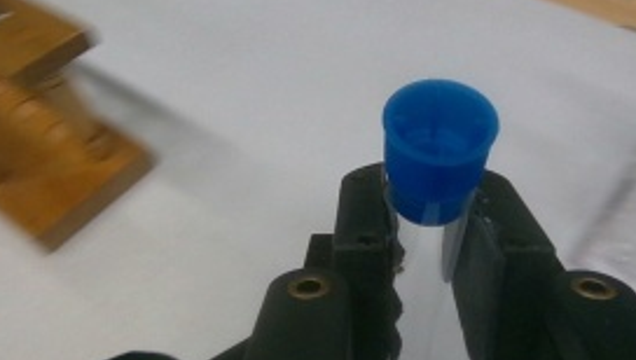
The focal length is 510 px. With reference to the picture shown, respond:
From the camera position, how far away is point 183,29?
357 millimetres

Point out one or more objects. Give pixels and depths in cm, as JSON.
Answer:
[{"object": "blue cap", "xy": [438, 148], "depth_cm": 7.5}]

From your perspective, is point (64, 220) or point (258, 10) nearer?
point (64, 220)

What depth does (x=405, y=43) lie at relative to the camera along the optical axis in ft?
1.086

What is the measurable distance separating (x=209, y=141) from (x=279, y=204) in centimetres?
6.1

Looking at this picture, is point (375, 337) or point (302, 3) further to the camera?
point (302, 3)

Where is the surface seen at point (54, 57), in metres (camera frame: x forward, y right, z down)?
(0.209, -0.102, -0.048)

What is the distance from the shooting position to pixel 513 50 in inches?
12.57

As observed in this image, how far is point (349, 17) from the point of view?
0.353 metres

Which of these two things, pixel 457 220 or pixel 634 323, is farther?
pixel 457 220

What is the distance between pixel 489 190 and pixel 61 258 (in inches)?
8.70

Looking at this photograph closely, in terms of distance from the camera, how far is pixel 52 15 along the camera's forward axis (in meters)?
0.221

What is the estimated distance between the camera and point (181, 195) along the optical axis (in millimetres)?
267

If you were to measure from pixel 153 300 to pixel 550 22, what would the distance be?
302 mm

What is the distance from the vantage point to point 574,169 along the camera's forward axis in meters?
0.255

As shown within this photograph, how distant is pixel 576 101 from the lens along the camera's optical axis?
11.27 inches

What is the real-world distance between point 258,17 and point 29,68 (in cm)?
18.5

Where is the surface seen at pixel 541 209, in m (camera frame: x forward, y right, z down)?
(0.242, 0.111, 0.015)
